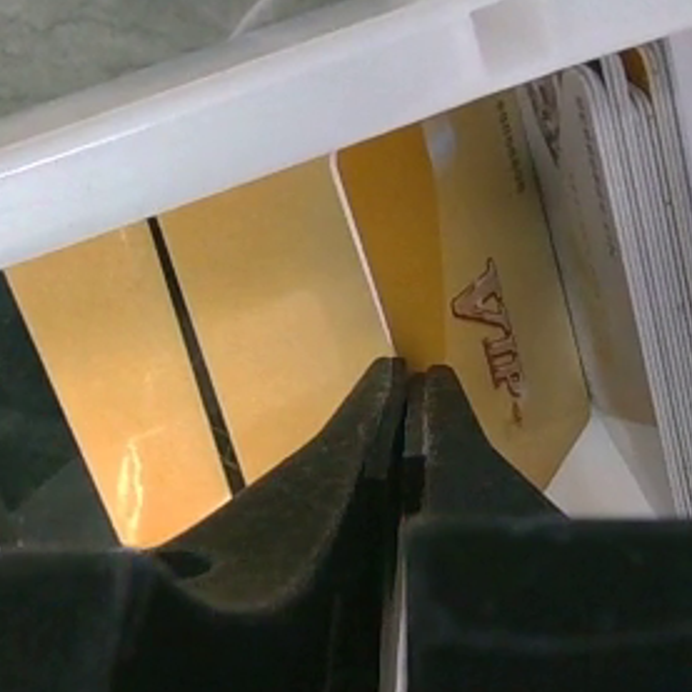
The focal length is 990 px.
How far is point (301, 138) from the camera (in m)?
0.10
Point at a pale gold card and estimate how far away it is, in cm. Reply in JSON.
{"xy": [96, 303], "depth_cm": 16.8}
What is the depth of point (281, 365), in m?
0.17
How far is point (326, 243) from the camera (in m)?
0.17
